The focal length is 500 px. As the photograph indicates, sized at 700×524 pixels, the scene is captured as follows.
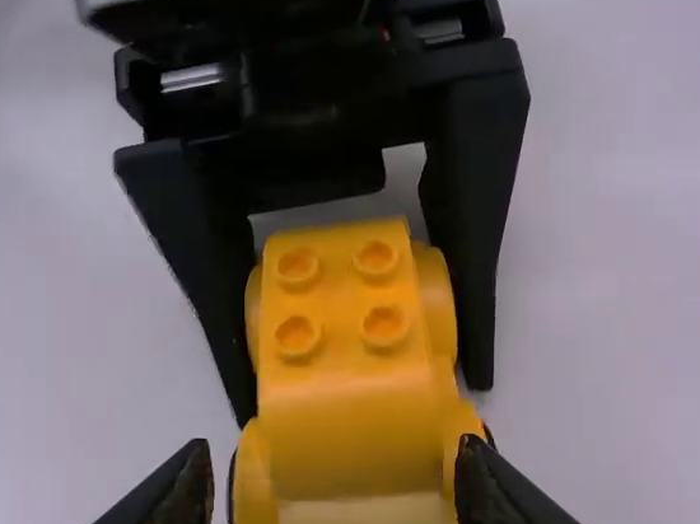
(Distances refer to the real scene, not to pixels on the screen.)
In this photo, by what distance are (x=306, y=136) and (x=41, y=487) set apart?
0.128 m

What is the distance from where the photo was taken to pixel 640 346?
15.2cm

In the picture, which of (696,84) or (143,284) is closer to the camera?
(143,284)

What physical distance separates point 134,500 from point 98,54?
0.318 meters

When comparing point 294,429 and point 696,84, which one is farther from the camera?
point 696,84

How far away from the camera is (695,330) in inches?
6.07

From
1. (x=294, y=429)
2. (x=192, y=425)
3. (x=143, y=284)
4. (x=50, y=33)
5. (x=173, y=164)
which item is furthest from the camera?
(x=50, y=33)

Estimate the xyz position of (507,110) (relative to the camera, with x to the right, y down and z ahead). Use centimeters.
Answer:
(3.8, -3.6, 12.2)

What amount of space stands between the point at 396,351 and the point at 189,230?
0.061 metres

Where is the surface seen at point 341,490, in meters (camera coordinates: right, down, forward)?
(-0.002, 0.046, 0.097)

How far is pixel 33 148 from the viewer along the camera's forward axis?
25.1cm

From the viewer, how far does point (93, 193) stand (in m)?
0.223

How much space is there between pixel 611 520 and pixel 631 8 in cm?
26.6

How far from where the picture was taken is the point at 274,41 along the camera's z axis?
12.0 centimetres

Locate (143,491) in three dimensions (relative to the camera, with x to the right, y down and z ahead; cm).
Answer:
(-3.0, 3.3, 6.9)

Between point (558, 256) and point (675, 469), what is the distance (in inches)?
2.93

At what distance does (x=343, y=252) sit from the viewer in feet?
0.364

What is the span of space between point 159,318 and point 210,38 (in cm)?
10.5

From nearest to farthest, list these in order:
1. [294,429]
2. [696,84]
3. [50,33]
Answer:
[294,429], [696,84], [50,33]

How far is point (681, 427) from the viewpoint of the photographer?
0.446 ft

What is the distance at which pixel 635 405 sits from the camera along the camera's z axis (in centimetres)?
14.1

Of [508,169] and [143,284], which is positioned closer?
[508,169]

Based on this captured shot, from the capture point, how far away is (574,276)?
171 mm
